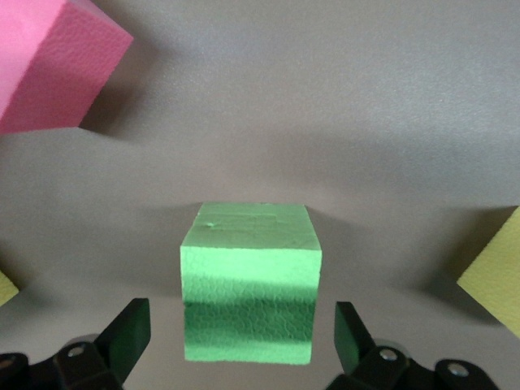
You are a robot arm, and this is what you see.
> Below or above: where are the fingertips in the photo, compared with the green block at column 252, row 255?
below
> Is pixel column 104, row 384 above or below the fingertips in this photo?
below
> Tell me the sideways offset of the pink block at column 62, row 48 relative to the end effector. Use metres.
0.068 metres to the left
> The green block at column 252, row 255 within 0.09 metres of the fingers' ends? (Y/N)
Y
